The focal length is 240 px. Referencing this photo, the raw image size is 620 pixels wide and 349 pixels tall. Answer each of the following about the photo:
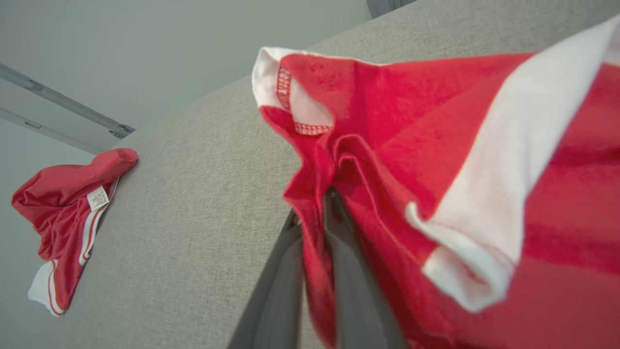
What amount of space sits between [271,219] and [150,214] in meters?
0.179

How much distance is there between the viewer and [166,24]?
1.779ft

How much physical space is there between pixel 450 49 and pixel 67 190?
474mm

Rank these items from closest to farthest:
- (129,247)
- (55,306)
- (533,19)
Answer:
1. (533,19)
2. (129,247)
3. (55,306)

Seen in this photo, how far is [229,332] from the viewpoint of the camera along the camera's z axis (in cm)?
16.5

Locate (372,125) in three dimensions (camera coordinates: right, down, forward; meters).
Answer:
(0.034, -0.027, 0.130)

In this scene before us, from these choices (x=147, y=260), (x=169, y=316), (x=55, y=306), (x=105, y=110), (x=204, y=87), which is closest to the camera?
(x=169, y=316)

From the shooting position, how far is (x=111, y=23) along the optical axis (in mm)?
538

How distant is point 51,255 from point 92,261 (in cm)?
10.0

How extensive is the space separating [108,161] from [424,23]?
16.43 inches

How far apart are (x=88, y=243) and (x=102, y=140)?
2.427 ft

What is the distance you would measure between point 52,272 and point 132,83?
575mm

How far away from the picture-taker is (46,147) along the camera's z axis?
2.314 ft

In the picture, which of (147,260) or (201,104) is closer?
(147,260)

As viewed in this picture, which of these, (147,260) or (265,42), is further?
(265,42)

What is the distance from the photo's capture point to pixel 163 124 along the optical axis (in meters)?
0.386

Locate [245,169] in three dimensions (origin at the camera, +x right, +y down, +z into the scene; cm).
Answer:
(-5.9, -0.4, 22.0)

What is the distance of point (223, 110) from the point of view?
297 millimetres

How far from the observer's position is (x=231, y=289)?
6.96 inches

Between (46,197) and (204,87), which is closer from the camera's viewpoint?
(46,197)

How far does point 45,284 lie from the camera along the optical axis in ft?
1.078

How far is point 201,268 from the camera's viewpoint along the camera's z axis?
199 millimetres

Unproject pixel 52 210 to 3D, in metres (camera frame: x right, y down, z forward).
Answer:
(-0.368, 0.052, 0.324)
